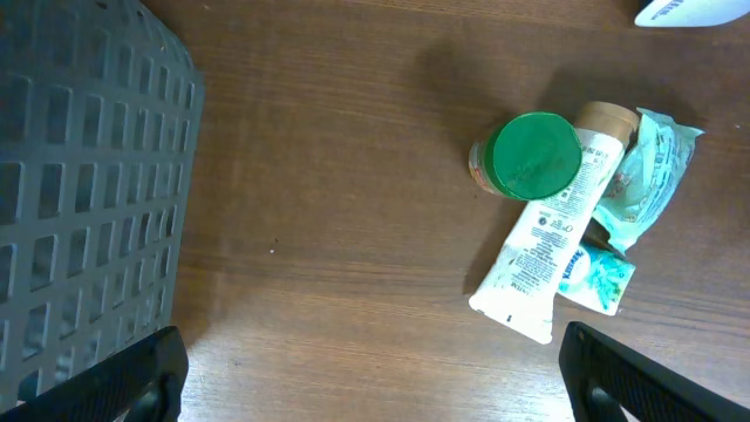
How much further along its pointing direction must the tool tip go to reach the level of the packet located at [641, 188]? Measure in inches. 8.8in
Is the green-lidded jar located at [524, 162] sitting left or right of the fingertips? Right
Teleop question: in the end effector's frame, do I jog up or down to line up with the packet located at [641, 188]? Down
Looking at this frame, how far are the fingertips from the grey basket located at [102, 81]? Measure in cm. 20.9cm
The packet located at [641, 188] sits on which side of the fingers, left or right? Right
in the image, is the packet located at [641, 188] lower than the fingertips No
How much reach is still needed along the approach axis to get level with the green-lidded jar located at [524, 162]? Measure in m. 0.195m
